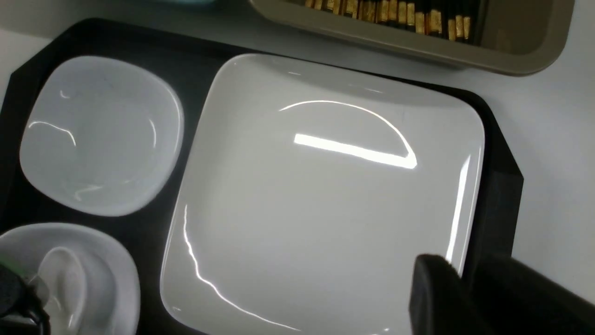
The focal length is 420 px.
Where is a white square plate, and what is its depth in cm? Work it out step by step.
Location: (331, 182)
Edge pixels: (183, 182), (467, 242)
Size in the image = sqrt((467 - 183)^2 + (242 - 182)^2) = 290 px
Actual size: about 24.1 cm
Depth = focal length * actual size / size in the image = 420 * 24.1 / 290 = 34.9 cm
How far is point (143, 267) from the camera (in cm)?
35.6
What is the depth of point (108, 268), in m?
0.355
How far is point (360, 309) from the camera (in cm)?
35.1
